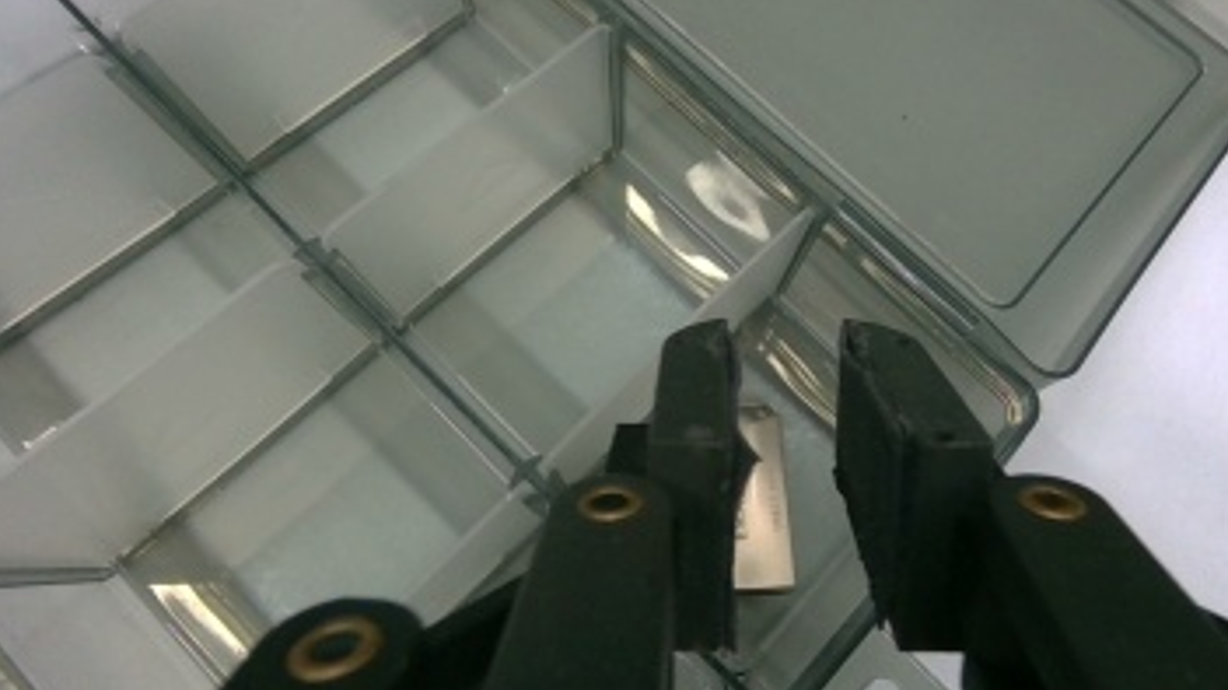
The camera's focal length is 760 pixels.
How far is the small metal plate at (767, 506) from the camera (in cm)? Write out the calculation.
Actual span: about 3.6 cm
Edge pixels: (764, 408), (764, 590)
Span in the image = 590 - 408 = 182 px
Distance = focal length * actual span / span in the image = 760 * 3.6 / 182 = 15.0 cm
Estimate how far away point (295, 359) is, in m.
0.131
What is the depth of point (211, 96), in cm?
13.8
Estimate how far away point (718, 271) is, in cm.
16.5
